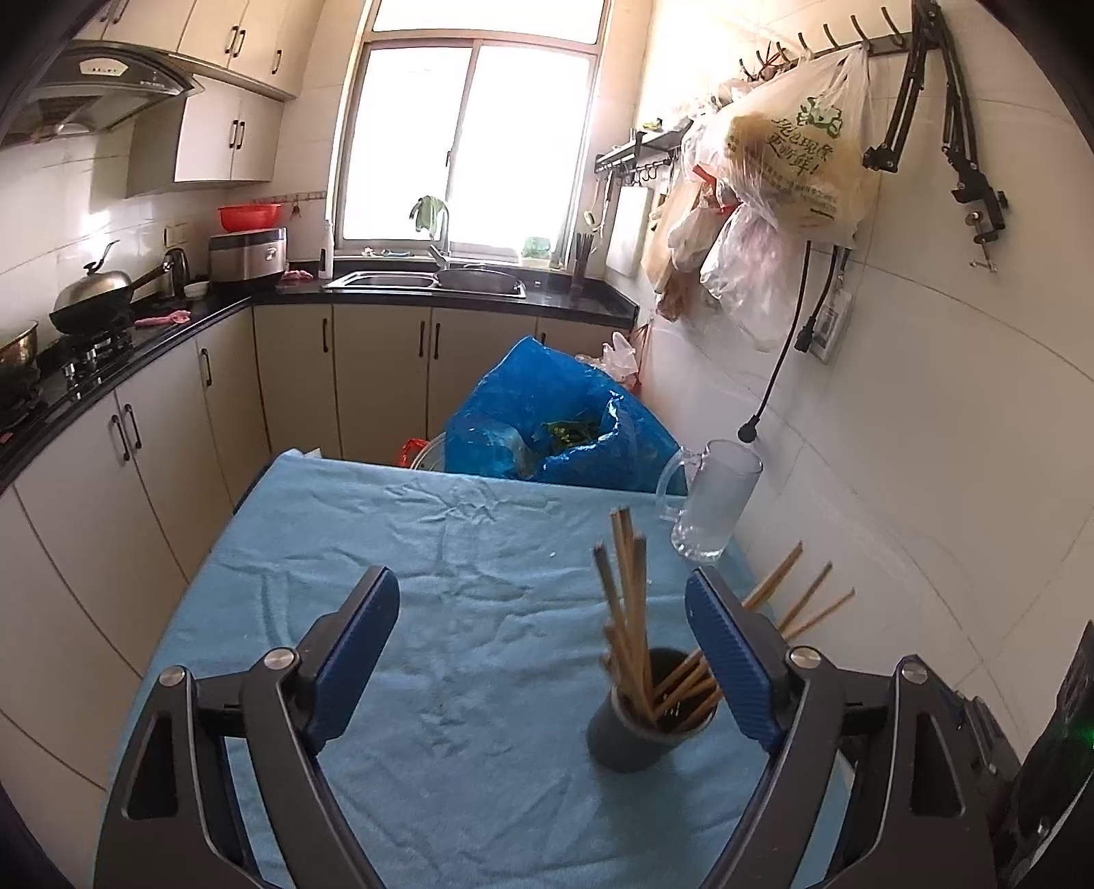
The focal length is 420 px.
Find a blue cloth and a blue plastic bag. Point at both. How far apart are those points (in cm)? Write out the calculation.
Blue cloth: pixel (461, 773), depth ≈ 26.5 cm
Blue plastic bag: pixel (496, 436), depth ≈ 81.1 cm
Gap in the image plane ≈ 29.7 cm
Depth gap = 81.1 - 26.5 = 54.6 cm
Total distance = √(gap in the image plane² + depth gap²) = √(29.7² + 54.6²) = 62.2 cm
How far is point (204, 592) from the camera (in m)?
0.332
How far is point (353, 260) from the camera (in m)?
1.646
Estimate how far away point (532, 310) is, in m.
1.384
